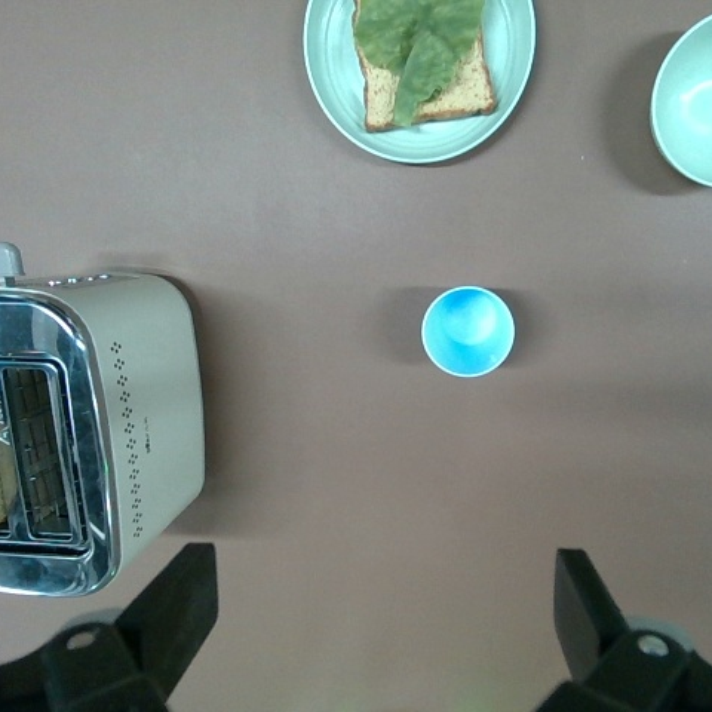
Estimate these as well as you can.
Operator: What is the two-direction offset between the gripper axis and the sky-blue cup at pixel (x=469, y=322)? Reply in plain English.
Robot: In gripper coordinates, pointing the fingers straight at the sky-blue cup at pixel (x=469, y=322) calls for a shift of 2.1 in to the right and 2.6 in up.
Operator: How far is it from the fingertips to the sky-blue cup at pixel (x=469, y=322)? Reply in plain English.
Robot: Straight-line range from the fingertips to the sky-blue cup at pixel (x=469, y=322): 16.0 in.
